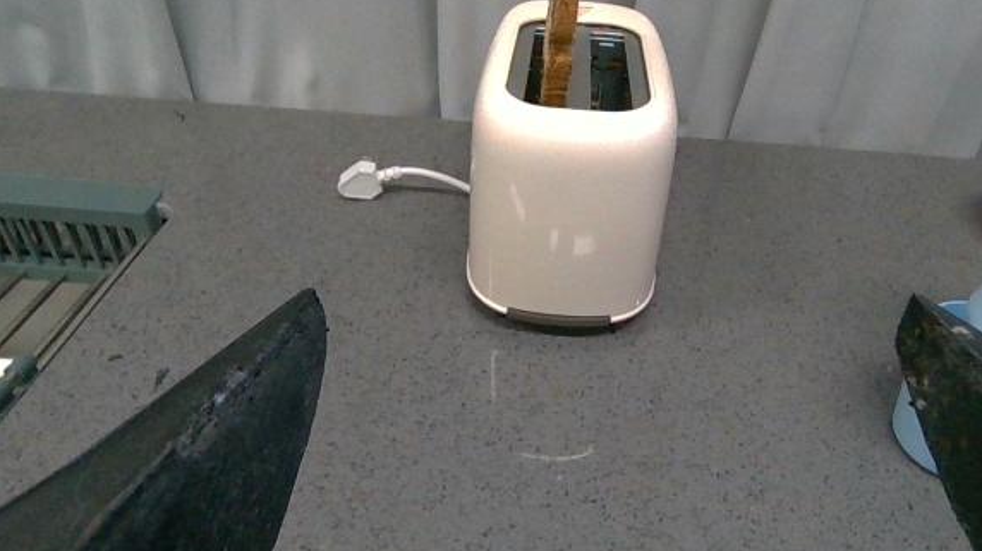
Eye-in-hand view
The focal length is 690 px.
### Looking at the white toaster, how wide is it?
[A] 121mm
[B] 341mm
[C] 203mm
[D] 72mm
A

